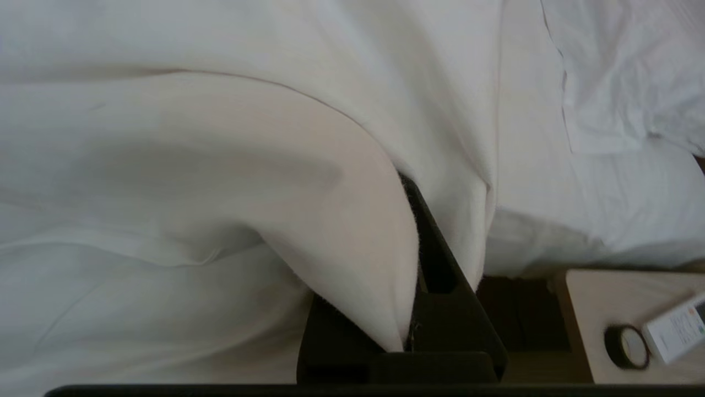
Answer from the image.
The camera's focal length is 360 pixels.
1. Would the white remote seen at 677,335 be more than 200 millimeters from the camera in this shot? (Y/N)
Y
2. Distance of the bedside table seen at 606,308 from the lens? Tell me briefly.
Maybe 498 millimeters.
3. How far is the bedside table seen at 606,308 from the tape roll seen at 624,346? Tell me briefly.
approx 54 millimeters
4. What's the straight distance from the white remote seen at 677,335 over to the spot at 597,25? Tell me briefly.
That's roughly 469 millimeters.
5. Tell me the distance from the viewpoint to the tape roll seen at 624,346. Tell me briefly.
I'd estimate 461 millimeters.
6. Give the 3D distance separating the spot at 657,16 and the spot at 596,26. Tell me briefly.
I get 87 millimeters.
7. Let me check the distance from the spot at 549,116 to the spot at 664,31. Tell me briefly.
About 216 millimeters, straight-line.
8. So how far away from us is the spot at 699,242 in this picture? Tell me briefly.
Its depth is about 568 millimeters.
